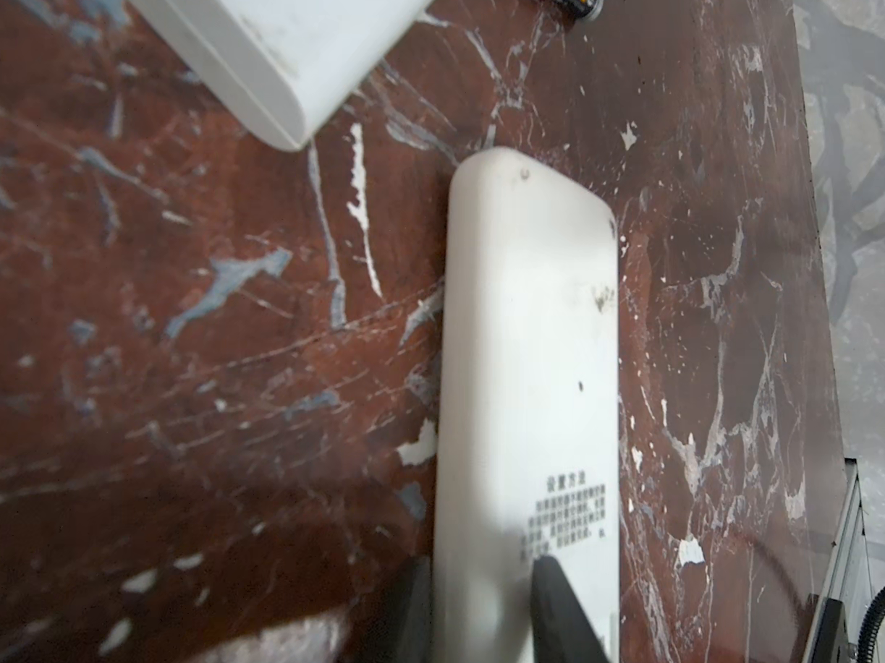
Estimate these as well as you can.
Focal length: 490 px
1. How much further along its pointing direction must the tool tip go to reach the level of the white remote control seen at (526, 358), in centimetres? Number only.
2.4
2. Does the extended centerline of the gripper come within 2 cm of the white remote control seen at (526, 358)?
No.
